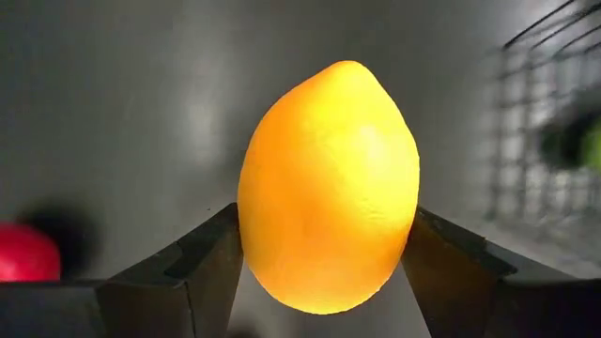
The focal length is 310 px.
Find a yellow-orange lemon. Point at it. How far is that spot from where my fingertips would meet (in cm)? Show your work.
Where the fingertips would meet: pixel (328, 221), depth ≈ 10.9 cm
Yellow-orange lemon: pixel (329, 183), depth ≈ 7.5 cm
Forward = object depth - fingertip depth = 7.5 - 10.9 = -3.4 cm
Right of the fingertips ≈ -0.3 cm
Down from the fingertips ≈ -1.5 cm
Total distance = √(forward² + right² + down²) = √((-3.4)² + (-0.3)² + (-1.5)²) = 3.7 cm
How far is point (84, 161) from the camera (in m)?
0.216
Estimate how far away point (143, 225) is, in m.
0.226
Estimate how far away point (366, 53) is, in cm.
24.4
